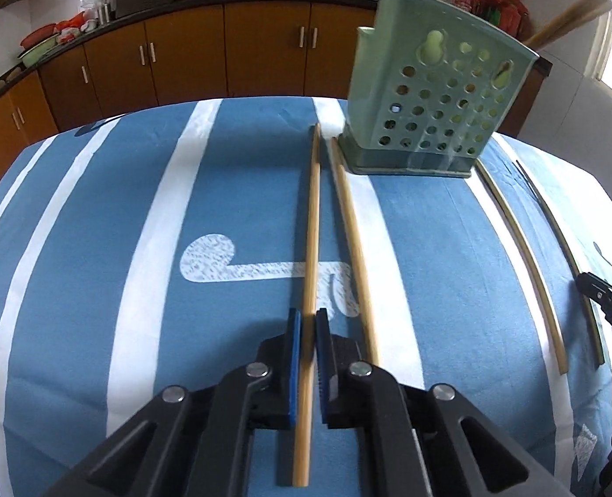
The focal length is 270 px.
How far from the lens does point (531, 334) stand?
12.7 centimetres

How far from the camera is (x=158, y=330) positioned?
0.117 metres

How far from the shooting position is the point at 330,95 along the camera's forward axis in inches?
47.48

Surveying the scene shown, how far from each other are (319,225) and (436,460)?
0.139 meters

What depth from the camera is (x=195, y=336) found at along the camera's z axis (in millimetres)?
118

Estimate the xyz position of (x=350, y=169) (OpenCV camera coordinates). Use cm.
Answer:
(3.4, -6.2, 20.2)

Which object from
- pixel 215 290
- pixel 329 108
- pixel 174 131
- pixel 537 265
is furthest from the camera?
pixel 329 108

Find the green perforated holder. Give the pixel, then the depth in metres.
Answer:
[436,110], 0.157 metres

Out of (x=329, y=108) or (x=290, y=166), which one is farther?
(x=329, y=108)

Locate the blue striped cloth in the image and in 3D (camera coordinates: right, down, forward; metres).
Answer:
(89, 273), at (-0.137, 0.015, 0.130)

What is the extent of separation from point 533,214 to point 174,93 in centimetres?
144.5

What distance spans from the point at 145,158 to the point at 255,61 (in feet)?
3.729

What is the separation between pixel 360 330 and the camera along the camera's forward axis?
128mm

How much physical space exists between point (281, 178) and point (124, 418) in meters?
0.179

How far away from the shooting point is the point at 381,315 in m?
0.133

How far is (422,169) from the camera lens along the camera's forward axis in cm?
20.6

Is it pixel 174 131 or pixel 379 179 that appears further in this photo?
pixel 174 131

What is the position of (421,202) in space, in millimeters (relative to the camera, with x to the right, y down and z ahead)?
(87, -35, 188)

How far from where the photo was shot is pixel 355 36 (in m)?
0.937

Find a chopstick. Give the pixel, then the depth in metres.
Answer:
(311,246), 0.151 metres
